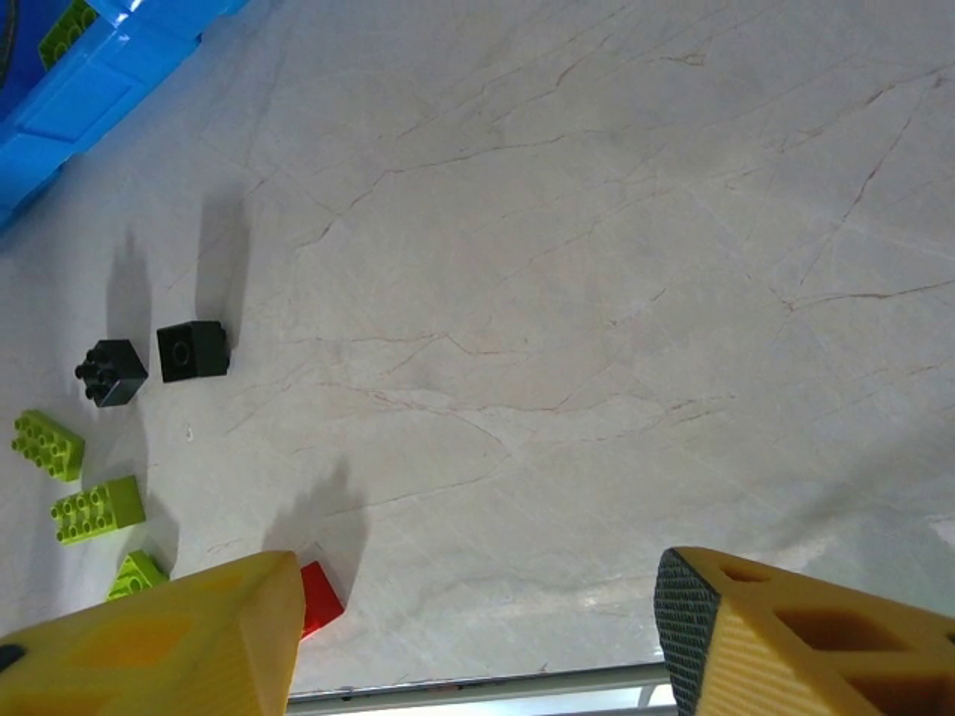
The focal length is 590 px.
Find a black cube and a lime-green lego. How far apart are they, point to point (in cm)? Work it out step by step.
Black cube: pixel (194, 349), depth ≈ 32.0 cm
Lime-green lego: pixel (41, 440), depth ≈ 41.1 cm
Gap across the image ≈ 16.5 cm
Depth gap = 41.1 - 32.0 = 9.1 cm
Straight-line distance = √(gap across the image² + depth gap²) = √(16.5² + 9.1²) = 18.8 cm
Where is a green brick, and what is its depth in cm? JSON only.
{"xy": [138, 575], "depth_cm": 37.5}
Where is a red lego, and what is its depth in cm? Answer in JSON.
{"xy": [323, 607], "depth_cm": 30.7}
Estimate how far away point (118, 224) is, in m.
0.382
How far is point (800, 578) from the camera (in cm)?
7.7
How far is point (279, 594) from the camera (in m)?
0.084
